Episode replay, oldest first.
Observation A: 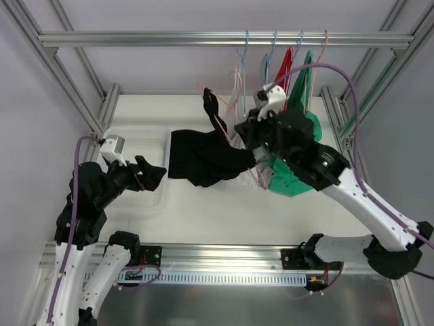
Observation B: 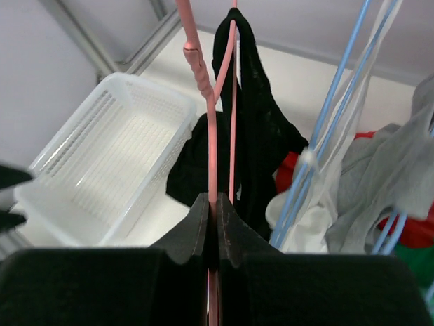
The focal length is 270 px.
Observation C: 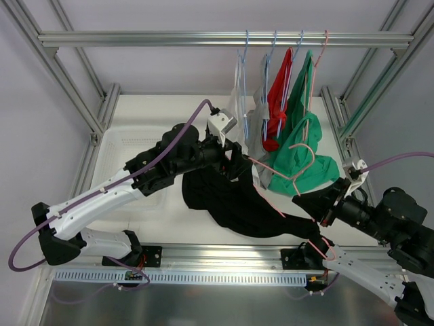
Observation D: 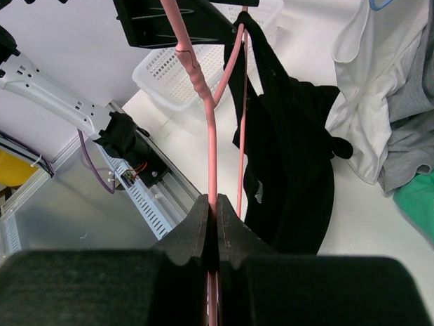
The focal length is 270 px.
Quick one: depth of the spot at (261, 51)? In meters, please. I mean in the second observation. About 0.717 m
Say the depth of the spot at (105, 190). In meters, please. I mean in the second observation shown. About 0.617 m
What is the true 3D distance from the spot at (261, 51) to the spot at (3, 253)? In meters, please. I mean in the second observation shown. About 0.776 m
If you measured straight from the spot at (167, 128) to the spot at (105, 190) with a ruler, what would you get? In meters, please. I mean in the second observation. About 0.203 m
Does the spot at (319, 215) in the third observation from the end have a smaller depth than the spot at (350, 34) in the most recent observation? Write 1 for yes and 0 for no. 0
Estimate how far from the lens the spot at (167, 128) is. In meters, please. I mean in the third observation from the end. About 0.656 m
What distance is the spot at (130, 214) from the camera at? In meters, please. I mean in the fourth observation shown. About 0.635 m
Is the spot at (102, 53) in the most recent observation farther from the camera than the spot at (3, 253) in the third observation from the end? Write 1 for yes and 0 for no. 1
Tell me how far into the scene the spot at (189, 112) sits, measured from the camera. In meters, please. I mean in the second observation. About 0.536 m
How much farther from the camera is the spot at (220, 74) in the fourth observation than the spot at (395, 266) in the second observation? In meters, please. 0.542 m
